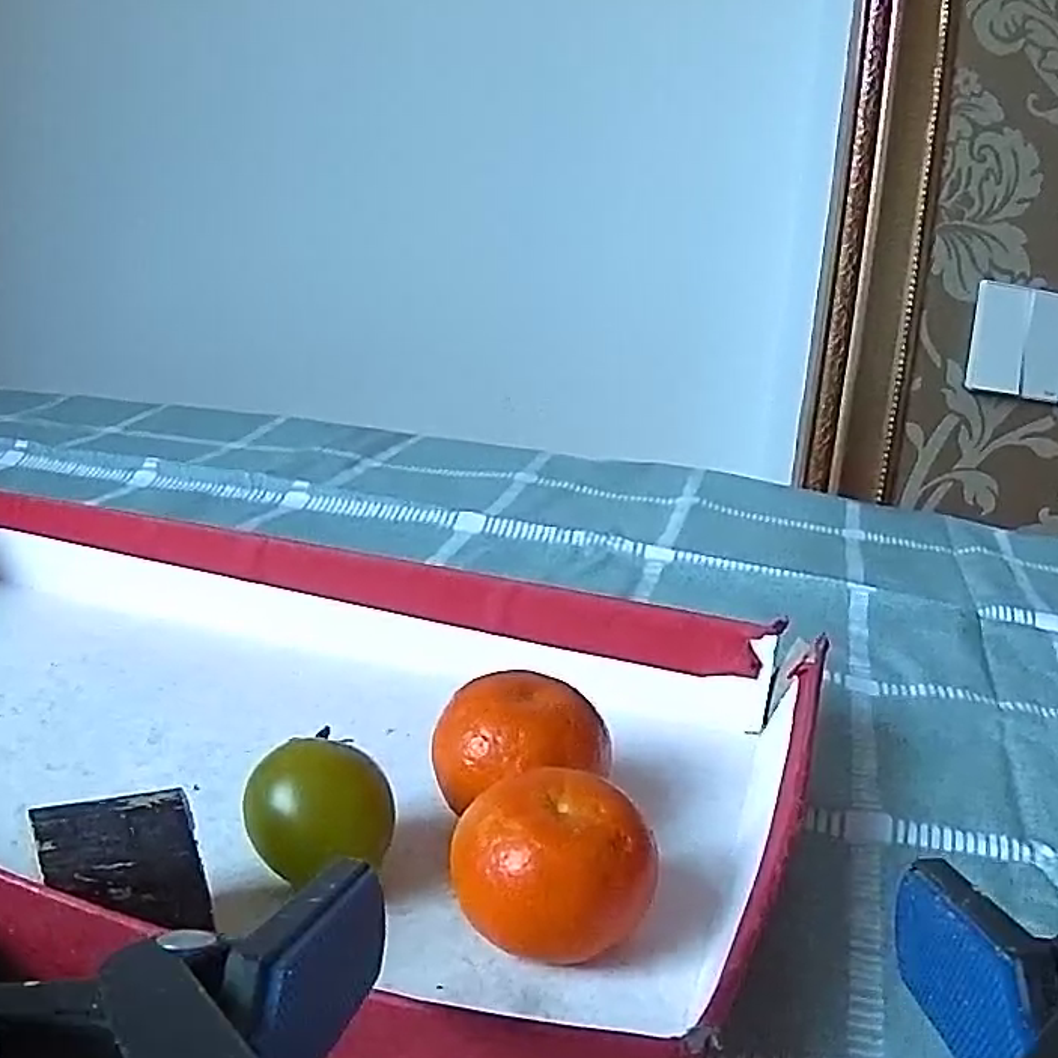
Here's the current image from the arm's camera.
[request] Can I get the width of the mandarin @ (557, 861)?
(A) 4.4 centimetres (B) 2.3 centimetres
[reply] A
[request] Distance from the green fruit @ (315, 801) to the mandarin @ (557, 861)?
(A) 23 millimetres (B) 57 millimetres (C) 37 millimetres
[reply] B
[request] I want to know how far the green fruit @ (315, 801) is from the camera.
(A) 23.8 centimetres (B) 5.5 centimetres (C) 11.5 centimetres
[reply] A
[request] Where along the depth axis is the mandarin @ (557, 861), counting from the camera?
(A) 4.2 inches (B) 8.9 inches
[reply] B
